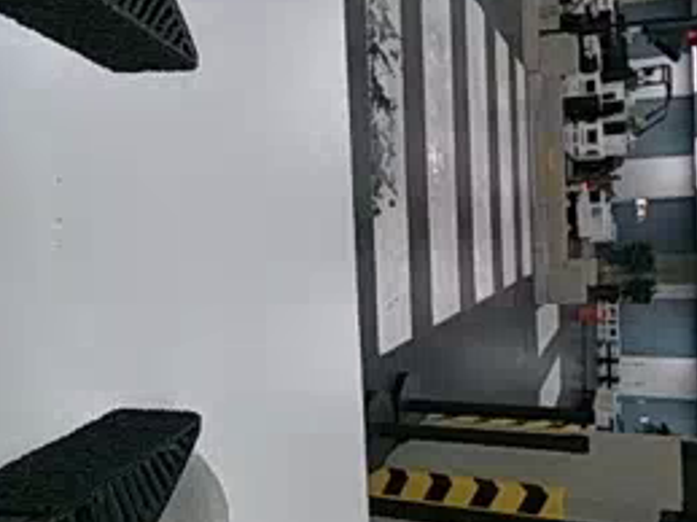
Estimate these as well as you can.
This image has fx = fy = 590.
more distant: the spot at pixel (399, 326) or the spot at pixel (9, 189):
the spot at pixel (399, 326)
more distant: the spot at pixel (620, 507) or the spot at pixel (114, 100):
the spot at pixel (620, 507)
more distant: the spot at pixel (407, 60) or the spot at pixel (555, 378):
the spot at pixel (555, 378)
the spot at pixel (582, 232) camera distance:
8.73 m
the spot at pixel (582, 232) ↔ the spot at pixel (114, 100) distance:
9.16 m
